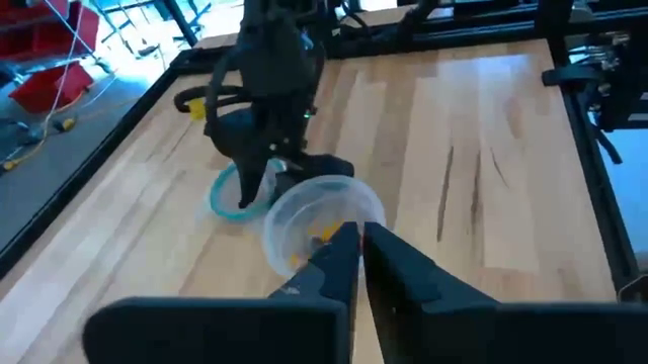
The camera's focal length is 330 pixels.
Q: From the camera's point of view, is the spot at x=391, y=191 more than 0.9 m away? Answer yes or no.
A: No.
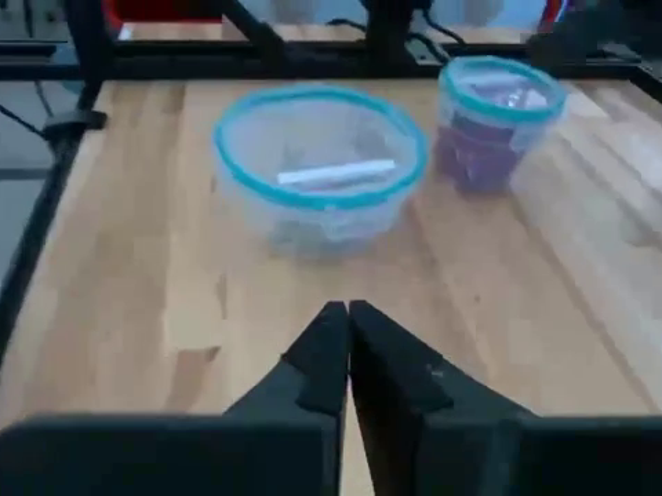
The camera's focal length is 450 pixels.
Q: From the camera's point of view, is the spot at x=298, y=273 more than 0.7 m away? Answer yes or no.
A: No.
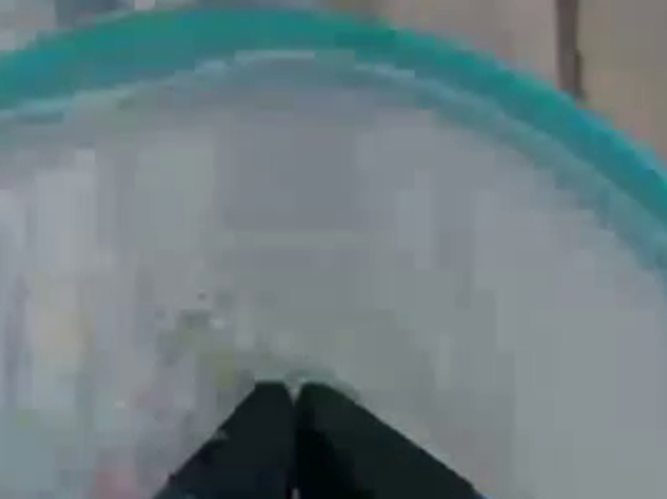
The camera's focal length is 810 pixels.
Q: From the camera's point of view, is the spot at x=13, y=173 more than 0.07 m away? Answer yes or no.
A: Yes.
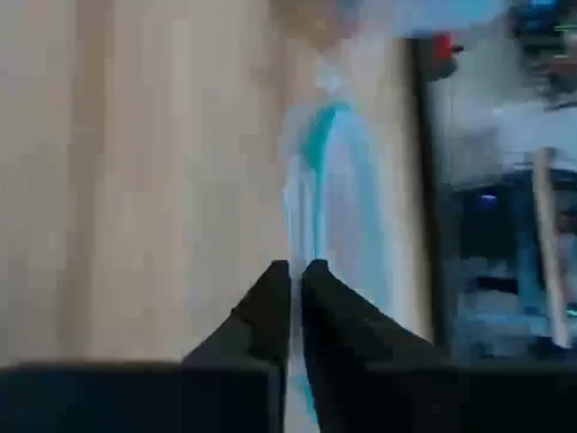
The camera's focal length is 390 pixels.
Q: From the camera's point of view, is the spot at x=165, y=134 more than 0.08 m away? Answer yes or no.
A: Yes.
